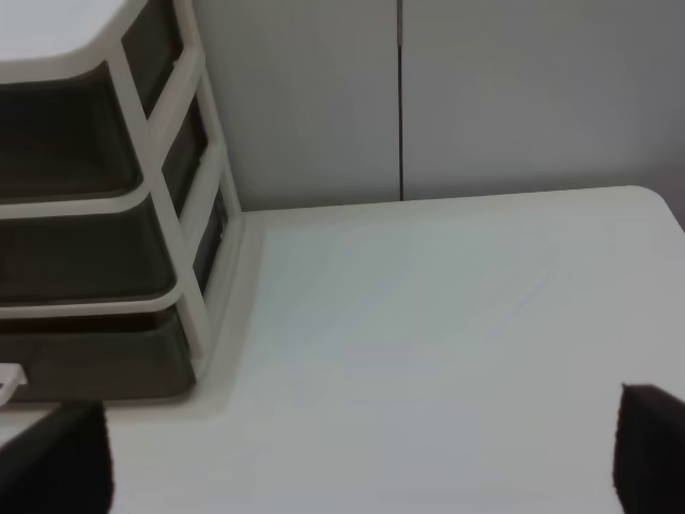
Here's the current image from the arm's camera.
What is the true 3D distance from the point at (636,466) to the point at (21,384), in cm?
49.0cm.
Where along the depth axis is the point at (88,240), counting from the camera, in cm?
40.8cm.
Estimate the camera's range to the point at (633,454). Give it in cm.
9.1cm.
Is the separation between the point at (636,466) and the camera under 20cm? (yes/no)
Yes.
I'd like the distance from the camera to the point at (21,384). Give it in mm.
487mm.
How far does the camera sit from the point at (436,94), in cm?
60.1cm.
